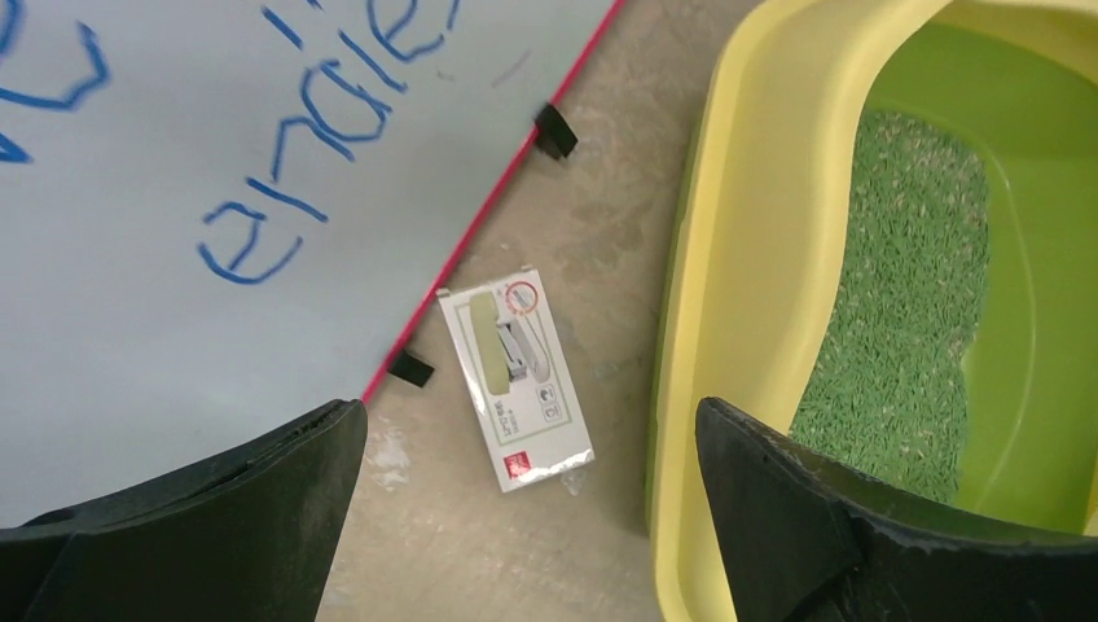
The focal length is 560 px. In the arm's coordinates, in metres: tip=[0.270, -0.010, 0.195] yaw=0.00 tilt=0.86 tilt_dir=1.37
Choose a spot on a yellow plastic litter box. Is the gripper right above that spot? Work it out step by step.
Yellow plastic litter box: pixel (943, 61)
Where the gripper would land: (477, 367)
Error right in the image ≈ 0.252 m
Error up in the image ≈ 0.168 m
Image right, in the arm's axes = (cos(yaw), sin(yaw)) = (cos(0.00), sin(0.00)) = (1.000, 0.000)
Image up, in the arm's axes = (-sin(yaw), cos(yaw)) = (0.000, 1.000)
Move = error right × image right + error up × image up = 0.252 × (1.000, 0.000) + 0.168 × (0.000, 1.000) = (0.252, 0.168) m
Target = tip + move = (0.270, -0.010) + (0.252, 0.168) = (0.522, 0.158) m
Distance to move = √(0.252² + 0.168²) = 0.303 m
Lined up (within 0.02 m)? 0.303 ≥ 0.02, so no
